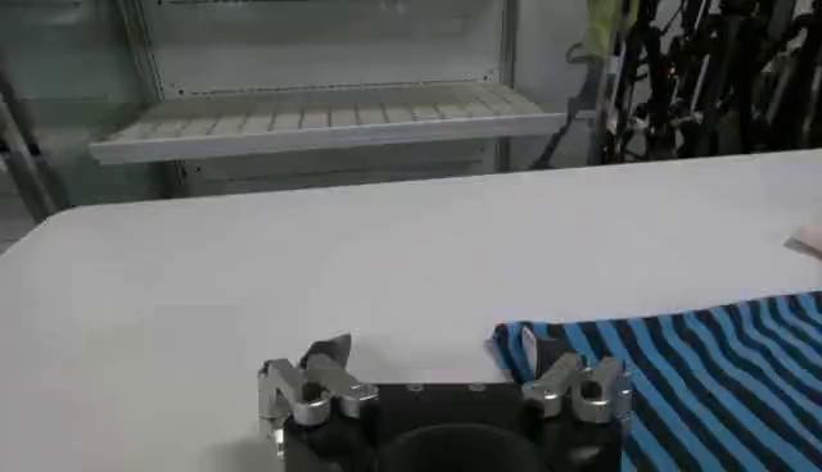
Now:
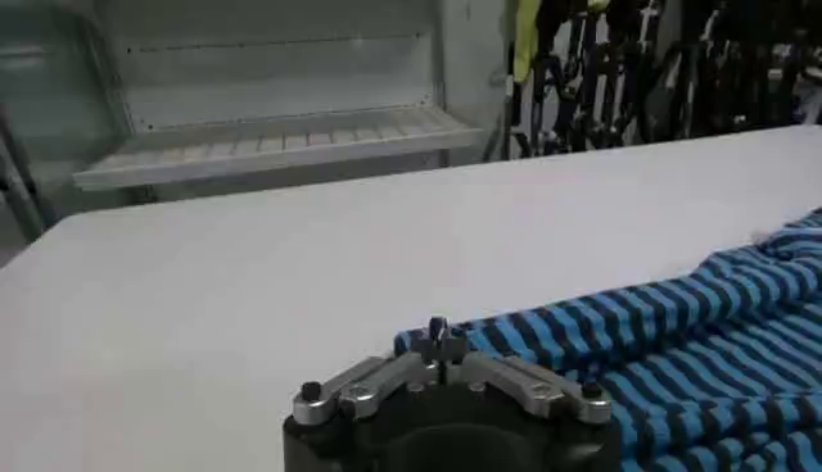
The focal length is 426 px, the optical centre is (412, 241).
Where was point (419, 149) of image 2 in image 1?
[489, 134]
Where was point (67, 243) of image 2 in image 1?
[49, 254]
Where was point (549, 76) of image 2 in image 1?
[644, 53]
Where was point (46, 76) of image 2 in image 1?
[62, 26]
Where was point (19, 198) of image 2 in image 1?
[25, 170]
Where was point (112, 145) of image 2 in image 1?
[137, 112]
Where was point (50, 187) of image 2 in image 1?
[62, 158]
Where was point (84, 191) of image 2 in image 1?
[101, 164]
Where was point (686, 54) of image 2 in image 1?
[814, 31]
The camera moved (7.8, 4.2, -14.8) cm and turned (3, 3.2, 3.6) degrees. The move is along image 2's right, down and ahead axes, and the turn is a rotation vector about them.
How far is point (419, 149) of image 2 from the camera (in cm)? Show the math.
Same point in image 1: (489, 134)
Lens distortion: small
Corrected for the turn = (489, 134) rotated by (-3, -3.2, -3.6) degrees = (458, 154)
Disparity in x = 458 − 419 = 39 px
Pixels from centre = 458 − 412 = 46 px
Depth = (focal length × move right − pixels from centre × move ahead) / disparity = (426 × 7.8 − 46 × (-14.8)) / 39 = (3322.8 − (-680.8)) / 39 = 4003.6 / 39 = 102.7 cm
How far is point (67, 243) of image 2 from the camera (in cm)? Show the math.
Same point in image 1: (49, 254)
Lens distortion: small
Corrected for the turn = (49, 254) rotated by (-3, -3.2, -3.6) degrees = (6, 302)
Disparity in x = 6 − 67 = -61 px
Pixels from centre = 6 − 412 = -406 px
Depth = (focal length × move right − pixels from centre × move ahead) / disparity = (426 × 7.8 − (-406) × (-14.8)) / (-61) = (3322.8 − 6008.8) / (-61) = -2686 / (-61) = 44.0 cm
